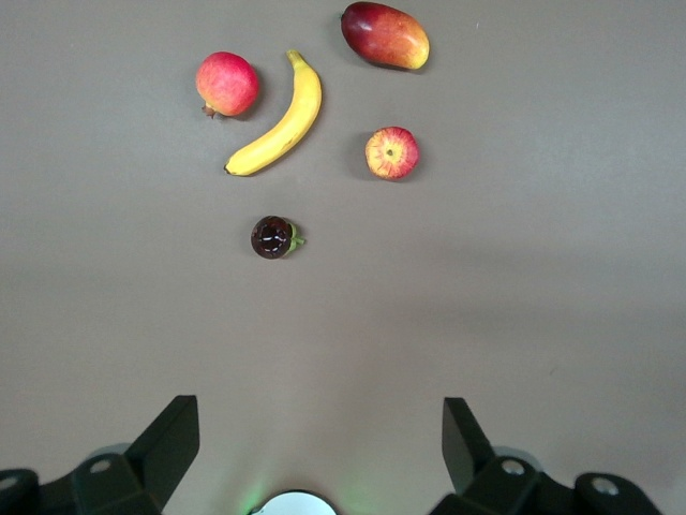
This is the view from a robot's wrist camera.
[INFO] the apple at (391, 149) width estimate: 7 centimetres
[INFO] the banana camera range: 58 centimetres
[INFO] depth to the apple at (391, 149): 54 centimetres
